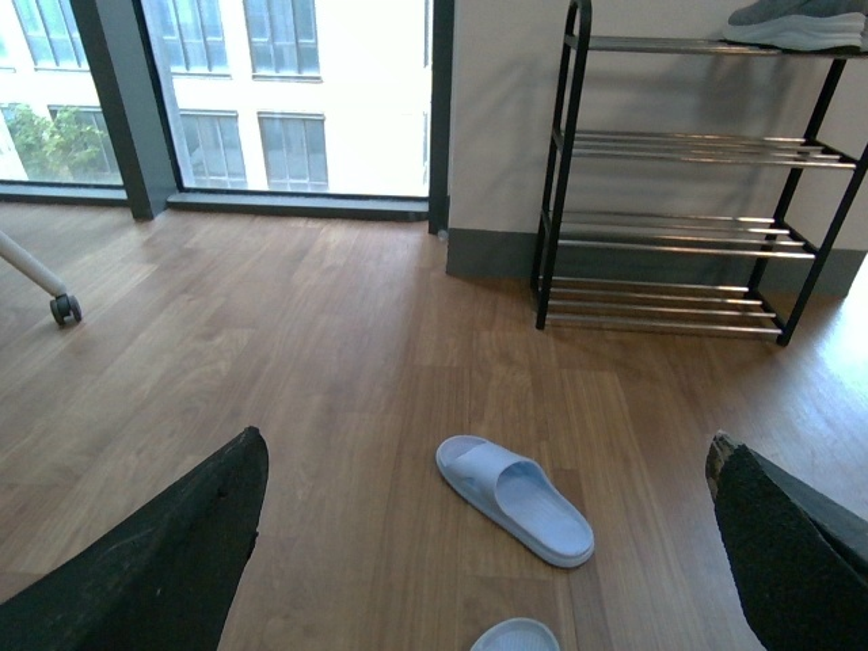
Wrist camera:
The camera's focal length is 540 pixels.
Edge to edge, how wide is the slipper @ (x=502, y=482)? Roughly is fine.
Roughly 9 cm.
